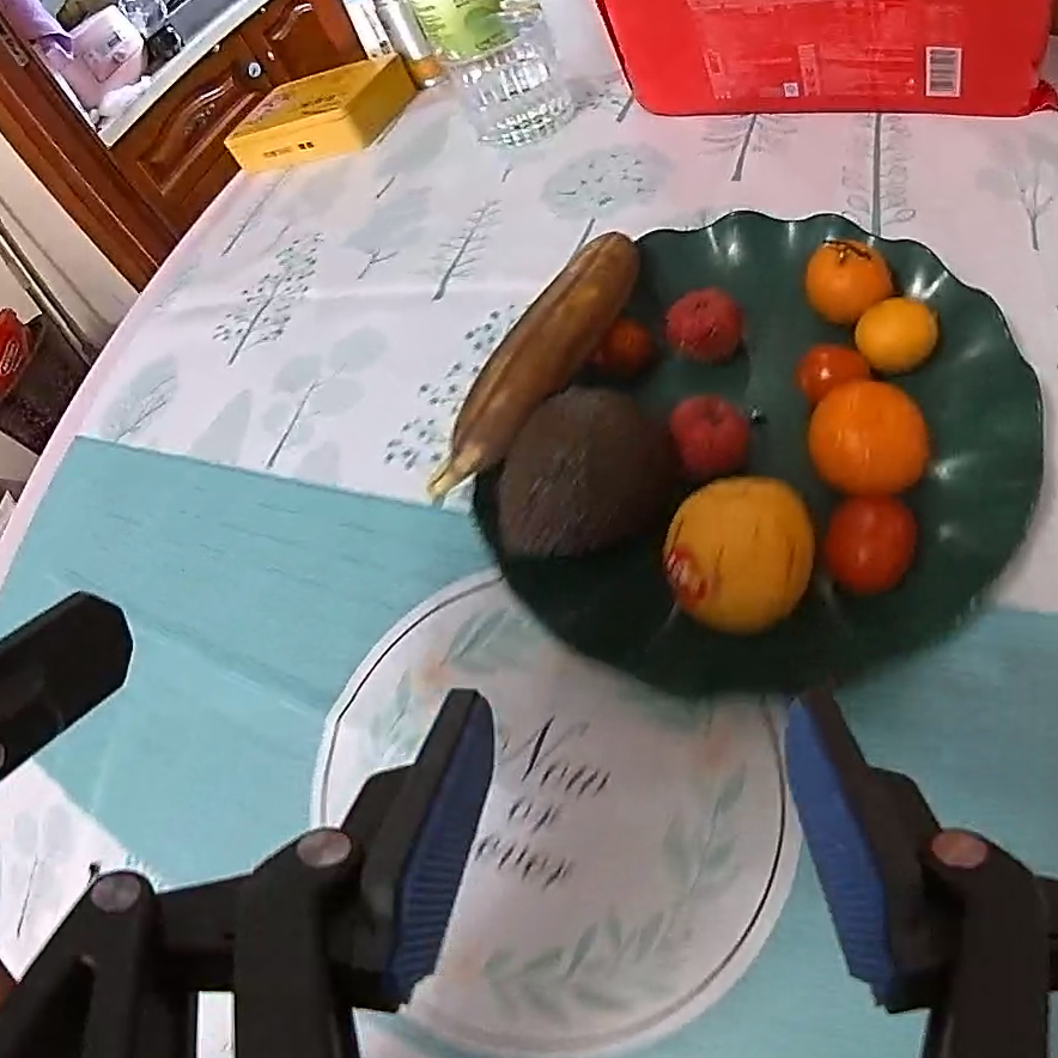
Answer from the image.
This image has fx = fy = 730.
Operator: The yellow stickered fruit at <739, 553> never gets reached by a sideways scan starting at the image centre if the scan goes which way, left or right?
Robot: left
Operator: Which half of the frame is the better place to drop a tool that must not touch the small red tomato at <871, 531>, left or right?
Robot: left
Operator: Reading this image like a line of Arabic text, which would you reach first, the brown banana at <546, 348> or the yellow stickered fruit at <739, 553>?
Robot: the yellow stickered fruit
